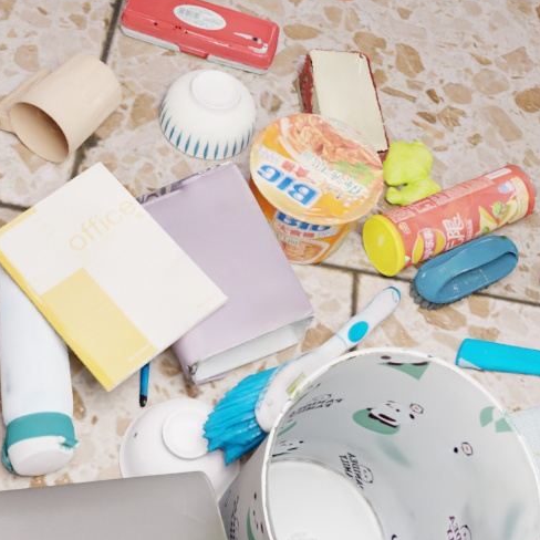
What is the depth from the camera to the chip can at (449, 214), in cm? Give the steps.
Edges: (366, 252), (530, 180)
Actual size across the line of sight ≈ 21.3 cm
Size in pixels = sqrt((530 - 366)^2 + (252 - 180)^2) = 179 px
Focal length ≈ 1020 px
Depth = focal length * actual size / size in pixels = 1020 * 21.3 / 179 = 121.4 cm
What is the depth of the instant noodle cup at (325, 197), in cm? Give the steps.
Edges: (313, 113), (313, 264)
Actual size across the line of sight ≈ 16.9 cm
Size in pixels = 264 - 113 = 151 px
Depth = focal length * actual size / size in pixels = 1020 * 16.9 / 151 = 114.2 cm
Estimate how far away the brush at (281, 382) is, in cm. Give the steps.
Edges: (223, 455), (393, 286)
Actual size across the line of sight ≈ 24.5 cm
Size in pixels = sqrt((393 - 223)^2 + (455 - 286)^2) = 240 px
Depth = focal length * actual size / size in pixels = 1020 * 24.5 / 240 = 104.1 cm
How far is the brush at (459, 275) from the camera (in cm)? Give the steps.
Edges: (412, 295), (516, 248)
Actual size across the line of sight ≈ 13.0 cm
Size in pixels = sqrt((516 - 412)^2 + (295 - 248)^2) = 114 px
Depth = focal length * actual size / size in pixels = 1020 * 13.0 / 114 = 116.3 cm
